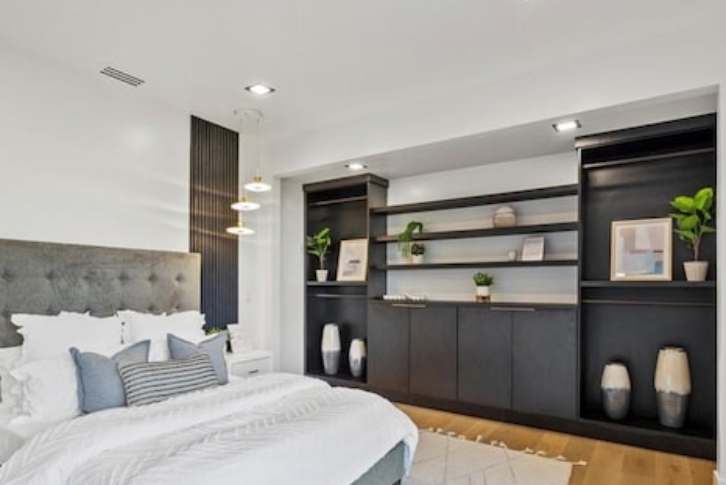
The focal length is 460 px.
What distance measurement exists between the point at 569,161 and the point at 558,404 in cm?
205

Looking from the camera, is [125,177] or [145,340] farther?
[125,177]

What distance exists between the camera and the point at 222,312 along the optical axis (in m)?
4.36

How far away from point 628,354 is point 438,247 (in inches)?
74.1

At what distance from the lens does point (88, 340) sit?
2764 mm

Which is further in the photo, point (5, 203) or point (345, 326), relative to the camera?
point (345, 326)

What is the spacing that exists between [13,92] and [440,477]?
12.0ft

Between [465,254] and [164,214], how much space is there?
2796mm

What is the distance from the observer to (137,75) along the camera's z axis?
3.36 metres

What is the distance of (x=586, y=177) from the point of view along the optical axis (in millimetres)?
3903

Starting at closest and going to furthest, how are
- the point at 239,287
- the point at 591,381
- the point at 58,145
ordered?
1. the point at 58,145
2. the point at 591,381
3. the point at 239,287

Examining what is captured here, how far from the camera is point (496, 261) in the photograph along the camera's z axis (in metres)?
4.18

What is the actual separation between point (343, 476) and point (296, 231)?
3.45 metres

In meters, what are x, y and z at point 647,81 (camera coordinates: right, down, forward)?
(1.76, -0.98, 3.00)

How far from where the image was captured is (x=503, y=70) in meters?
3.42

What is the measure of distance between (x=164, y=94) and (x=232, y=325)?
6.97 feet

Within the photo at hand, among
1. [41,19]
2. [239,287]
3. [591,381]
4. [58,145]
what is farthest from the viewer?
[239,287]

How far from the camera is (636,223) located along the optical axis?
11.9ft

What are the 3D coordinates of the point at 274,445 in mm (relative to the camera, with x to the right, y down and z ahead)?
(-347, 799, 1735)

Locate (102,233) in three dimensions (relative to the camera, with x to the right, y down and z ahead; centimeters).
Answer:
(-197, -6, 339)

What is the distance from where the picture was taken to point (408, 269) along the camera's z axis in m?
4.75

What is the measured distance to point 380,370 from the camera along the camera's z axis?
4527mm

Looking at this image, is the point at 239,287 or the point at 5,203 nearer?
the point at 5,203
